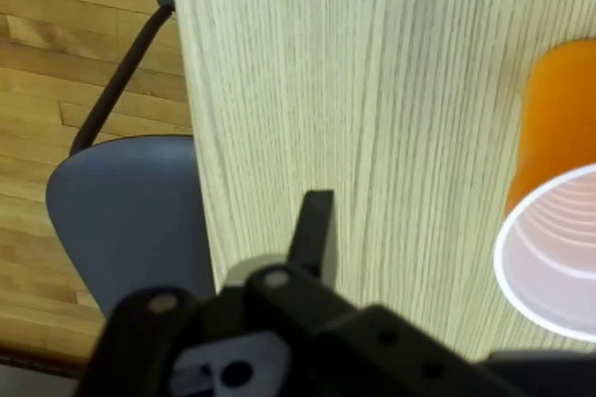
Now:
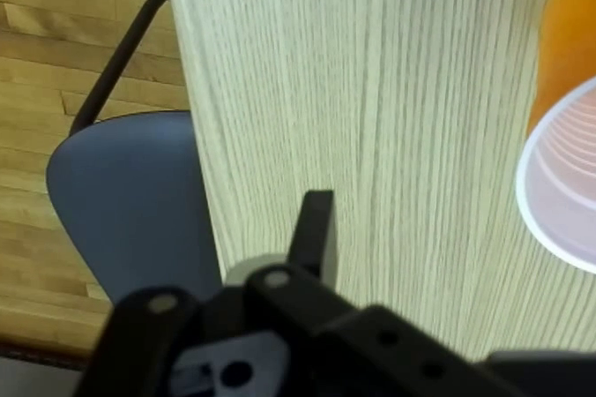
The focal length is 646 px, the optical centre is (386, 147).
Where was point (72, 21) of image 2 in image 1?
[74, 35]
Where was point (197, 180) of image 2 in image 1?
[194, 202]
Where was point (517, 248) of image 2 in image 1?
[498, 291]
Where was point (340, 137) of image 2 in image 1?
[336, 185]
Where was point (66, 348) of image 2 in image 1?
[54, 354]
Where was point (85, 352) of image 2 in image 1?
[75, 357]
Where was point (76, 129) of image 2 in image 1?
[78, 149]
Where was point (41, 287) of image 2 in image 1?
[32, 293]
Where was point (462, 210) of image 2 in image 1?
[448, 255]
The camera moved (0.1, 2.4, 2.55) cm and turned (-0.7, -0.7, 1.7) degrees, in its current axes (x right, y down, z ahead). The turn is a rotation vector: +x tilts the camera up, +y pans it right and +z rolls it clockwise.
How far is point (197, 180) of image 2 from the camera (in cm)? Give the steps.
Same point in image 1: (194, 202)
Lens distortion: small
With the camera's turn undone = (194, 202) rotated by (0.7, 0.7, -1.7) degrees = (204, 199)
Parallax in y = 199 - 180 = 19 px
Pixels from centre = 199 - 147 = 52 px
Depth = (focal length * move down - pixels from centre * move ahead) / parallax = (646 * 2.4 - 52 * 2.55) / 19 = (1550.4 - 132.6) / 19 = 1417.8 / 19 = 74.6 cm
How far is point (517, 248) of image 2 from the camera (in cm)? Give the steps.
Same point in image 1: (498, 291)
Lens distortion: small
With the camera's turn undone = (498, 291) rotated by (0.7, 0.7, -1.7) degrees = (510, 280)
Parallax in y = 280 - 248 = 32 px
Pixels from centre = 280 - 147 = 133 px
Depth = (focal length * move down - pixels from centre * move ahead) / parallax = (646 * 2.4 - 133 * 2.55) / 32 = (1550.4 - 339.15) / 32 = 1211.25 / 32 = 37.9 cm
